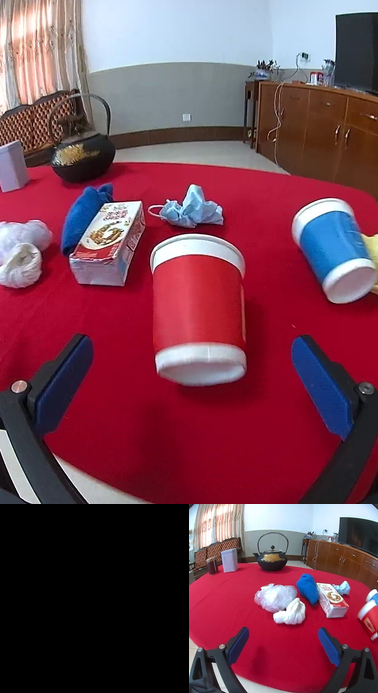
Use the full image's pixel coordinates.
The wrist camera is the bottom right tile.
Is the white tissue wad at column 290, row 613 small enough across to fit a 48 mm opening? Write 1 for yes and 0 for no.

1

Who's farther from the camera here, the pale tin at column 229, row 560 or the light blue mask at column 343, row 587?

The pale tin

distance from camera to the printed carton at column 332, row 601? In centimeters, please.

18.0 cm

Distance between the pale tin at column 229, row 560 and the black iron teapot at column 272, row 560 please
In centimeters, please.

24.0 cm

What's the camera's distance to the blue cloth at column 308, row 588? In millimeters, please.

215 mm

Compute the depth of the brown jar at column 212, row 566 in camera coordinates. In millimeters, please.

368 mm

